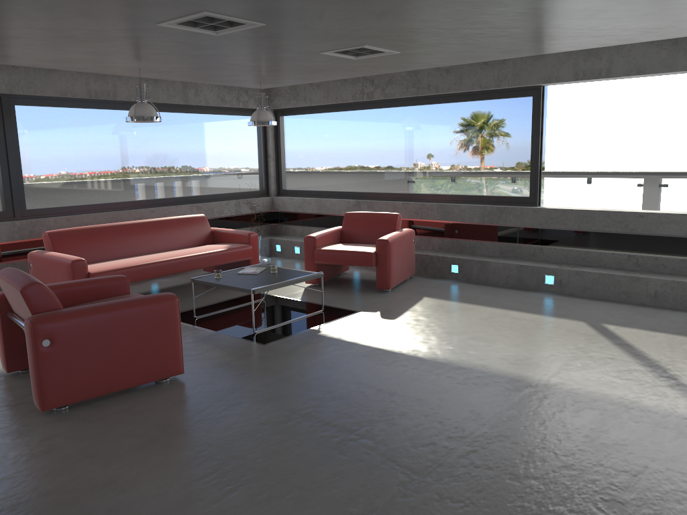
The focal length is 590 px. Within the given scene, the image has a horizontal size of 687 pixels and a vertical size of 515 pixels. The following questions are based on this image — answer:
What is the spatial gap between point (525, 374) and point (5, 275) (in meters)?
3.91

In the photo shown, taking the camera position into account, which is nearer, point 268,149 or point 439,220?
point 439,220

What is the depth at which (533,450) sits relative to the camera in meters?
3.37

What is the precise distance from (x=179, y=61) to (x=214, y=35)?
4.78 ft

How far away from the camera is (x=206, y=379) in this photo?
4.55 metres

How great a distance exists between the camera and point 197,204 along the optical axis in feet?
30.2

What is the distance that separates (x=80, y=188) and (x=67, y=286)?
3447 mm

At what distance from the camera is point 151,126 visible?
28.3 ft

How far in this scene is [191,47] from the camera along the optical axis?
17.4 feet

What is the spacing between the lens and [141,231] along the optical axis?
7570 mm

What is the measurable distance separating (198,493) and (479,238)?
5.80 m

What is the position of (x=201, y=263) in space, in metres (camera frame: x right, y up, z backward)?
(-1.73, -0.07, -7.26)

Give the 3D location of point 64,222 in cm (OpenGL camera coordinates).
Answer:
(-358, 44, -762)

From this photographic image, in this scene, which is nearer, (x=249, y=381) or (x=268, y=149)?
(x=249, y=381)

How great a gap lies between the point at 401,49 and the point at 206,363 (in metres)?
3.39

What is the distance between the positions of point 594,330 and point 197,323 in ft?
12.7

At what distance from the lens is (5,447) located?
3540 millimetres

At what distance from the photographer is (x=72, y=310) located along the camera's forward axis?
13.2ft

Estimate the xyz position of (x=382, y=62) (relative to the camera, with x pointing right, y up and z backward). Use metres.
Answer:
(0.42, 2.10, -6.41)

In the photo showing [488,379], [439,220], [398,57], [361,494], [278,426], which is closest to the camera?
[361,494]

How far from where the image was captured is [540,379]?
4.41 m

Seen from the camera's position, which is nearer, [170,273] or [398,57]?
[398,57]

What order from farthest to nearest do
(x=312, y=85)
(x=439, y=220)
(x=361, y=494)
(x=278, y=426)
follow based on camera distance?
1. (x=312, y=85)
2. (x=439, y=220)
3. (x=278, y=426)
4. (x=361, y=494)
